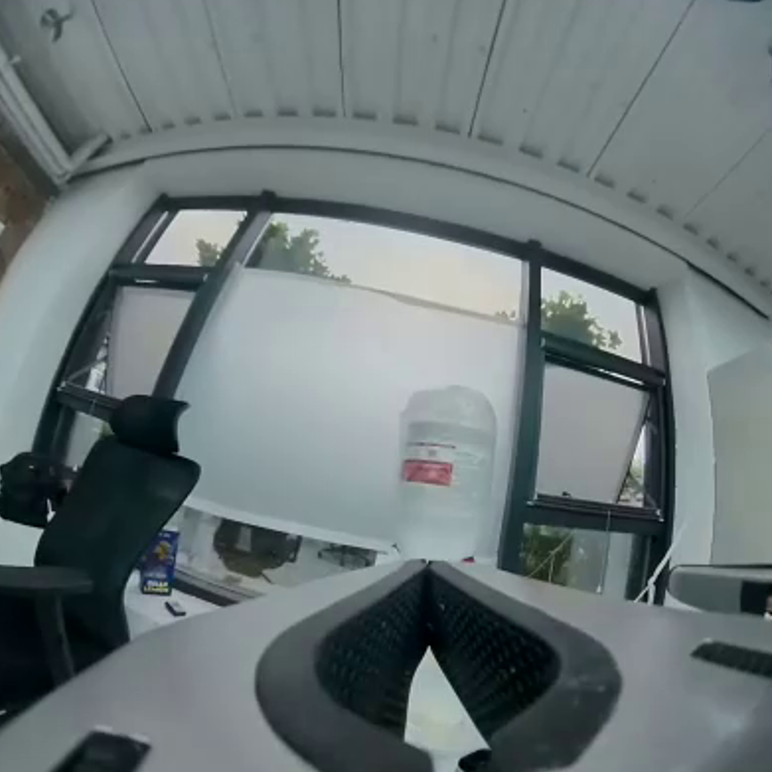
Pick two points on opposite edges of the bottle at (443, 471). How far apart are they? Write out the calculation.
True size ≈ 23.1 cm
Edge pixels: (399, 470), (491, 474)
Size in the image = √((491 − 399)² + (474 − 470)²) = 92 px
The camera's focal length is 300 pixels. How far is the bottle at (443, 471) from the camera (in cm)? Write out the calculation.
Depth = focal length × true size ÷ size in the image = 300 × 23.1 ÷ 92 = 75.3 cm
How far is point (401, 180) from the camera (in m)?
1.37
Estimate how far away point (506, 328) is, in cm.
147.2
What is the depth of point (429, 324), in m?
1.43
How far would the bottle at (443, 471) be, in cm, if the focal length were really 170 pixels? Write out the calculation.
Depth = focal length × true size ÷ size in the image = 170 × 23.1 ÷ 92 = 42.7 cm
